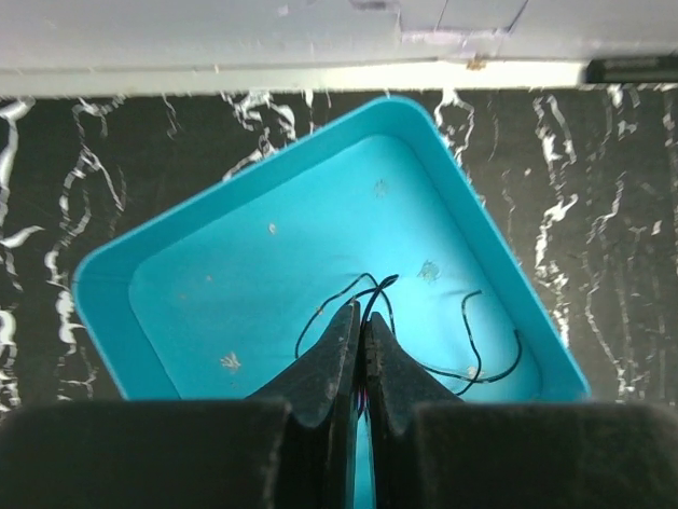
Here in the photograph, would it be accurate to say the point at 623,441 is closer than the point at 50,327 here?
Yes

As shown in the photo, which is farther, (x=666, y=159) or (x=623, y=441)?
(x=666, y=159)

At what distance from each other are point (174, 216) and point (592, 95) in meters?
0.254

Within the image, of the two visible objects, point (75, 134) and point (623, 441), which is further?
point (75, 134)

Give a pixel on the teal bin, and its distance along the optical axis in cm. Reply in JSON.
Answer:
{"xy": [102, 298], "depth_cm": 23.4}

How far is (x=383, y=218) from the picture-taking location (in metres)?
0.270

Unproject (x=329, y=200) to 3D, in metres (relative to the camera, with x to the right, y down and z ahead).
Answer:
(-0.005, -0.031, 0.271)

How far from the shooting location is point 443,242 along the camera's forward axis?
268 millimetres

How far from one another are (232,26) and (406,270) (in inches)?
6.57

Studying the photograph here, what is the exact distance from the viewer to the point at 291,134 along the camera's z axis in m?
0.277

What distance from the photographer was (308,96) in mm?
279

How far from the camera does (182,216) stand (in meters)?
0.226

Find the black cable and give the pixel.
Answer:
[479,358]

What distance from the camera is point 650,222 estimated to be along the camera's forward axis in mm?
271

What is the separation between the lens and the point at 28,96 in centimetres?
28.0

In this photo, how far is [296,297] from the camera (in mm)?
266

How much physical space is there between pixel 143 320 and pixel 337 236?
0.118m

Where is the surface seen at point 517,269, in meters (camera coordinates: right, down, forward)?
(0.083, 0.007, 0.210)

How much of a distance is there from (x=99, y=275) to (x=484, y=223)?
186mm
